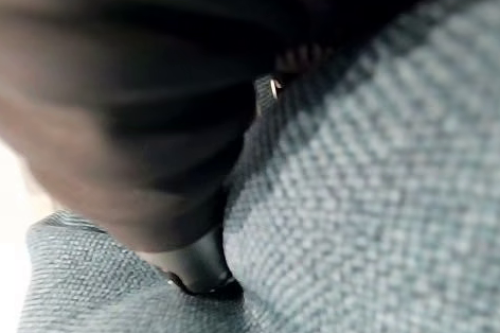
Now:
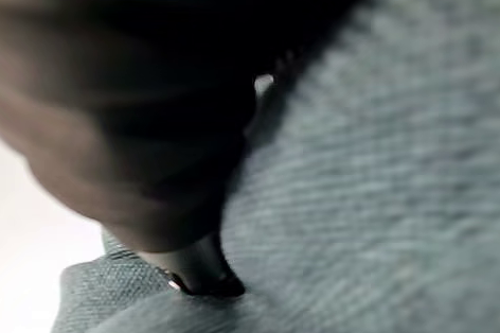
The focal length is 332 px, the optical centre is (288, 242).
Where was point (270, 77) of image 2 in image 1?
on the gripper
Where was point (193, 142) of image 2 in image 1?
on the gripper
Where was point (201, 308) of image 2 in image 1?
on the gripper
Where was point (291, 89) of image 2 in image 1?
on the gripper
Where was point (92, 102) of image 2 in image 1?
on the gripper
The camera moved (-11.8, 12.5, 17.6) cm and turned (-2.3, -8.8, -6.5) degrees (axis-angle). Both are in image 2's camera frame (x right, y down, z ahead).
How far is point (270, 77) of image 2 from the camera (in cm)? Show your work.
In image 1: it moves with the camera, so can't triangulate
Estimated depth ≈ 6.6 cm
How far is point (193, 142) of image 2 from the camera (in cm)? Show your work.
In image 1: it moves with the camera, so can't triangulate
Estimated depth ≈ 5.3 cm
